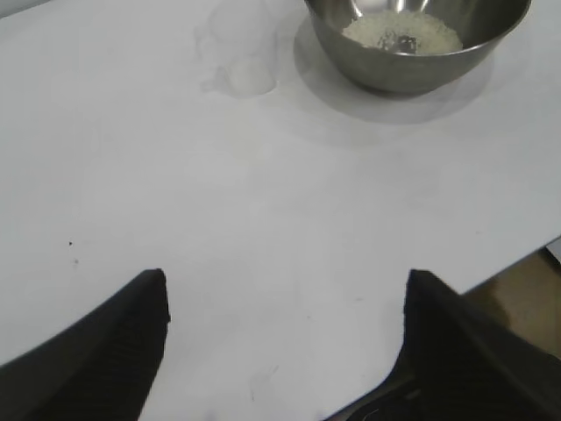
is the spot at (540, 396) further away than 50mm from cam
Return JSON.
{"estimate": true}

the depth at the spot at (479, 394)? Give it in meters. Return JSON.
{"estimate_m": 0.082}

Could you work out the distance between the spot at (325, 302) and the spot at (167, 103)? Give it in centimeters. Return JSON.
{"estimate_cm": 26.3}

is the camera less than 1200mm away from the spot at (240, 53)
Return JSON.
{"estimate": true}

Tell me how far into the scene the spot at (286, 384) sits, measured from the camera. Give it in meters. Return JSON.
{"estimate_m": 0.325}

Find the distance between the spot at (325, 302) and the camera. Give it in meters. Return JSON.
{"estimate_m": 0.355}

